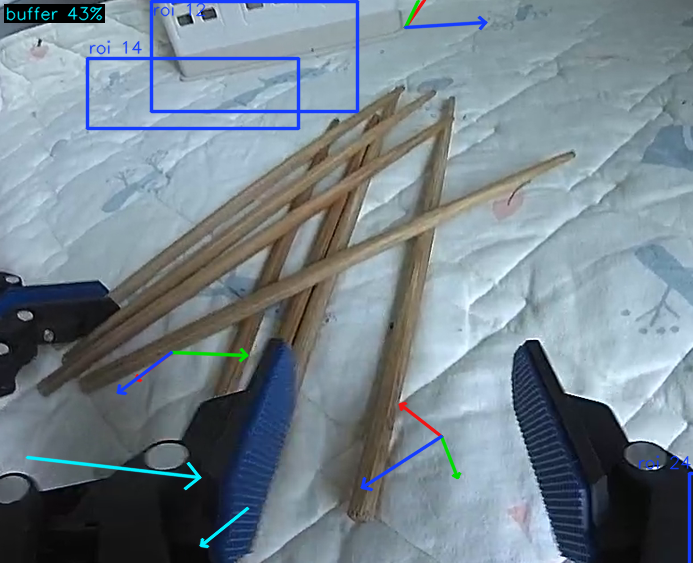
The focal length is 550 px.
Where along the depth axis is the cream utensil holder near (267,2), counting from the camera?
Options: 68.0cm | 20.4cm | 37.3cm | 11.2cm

37.3cm

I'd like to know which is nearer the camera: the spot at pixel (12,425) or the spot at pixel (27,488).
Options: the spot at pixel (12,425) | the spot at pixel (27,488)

the spot at pixel (27,488)

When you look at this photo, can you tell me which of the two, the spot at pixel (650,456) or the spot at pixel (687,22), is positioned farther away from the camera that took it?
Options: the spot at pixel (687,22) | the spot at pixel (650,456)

the spot at pixel (687,22)

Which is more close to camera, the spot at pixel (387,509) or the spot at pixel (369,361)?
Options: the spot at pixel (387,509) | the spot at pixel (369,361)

the spot at pixel (387,509)

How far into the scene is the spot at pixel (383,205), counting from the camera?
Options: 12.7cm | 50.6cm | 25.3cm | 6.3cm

25.3cm

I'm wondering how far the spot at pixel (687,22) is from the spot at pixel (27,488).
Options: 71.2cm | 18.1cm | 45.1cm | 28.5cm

45.1cm

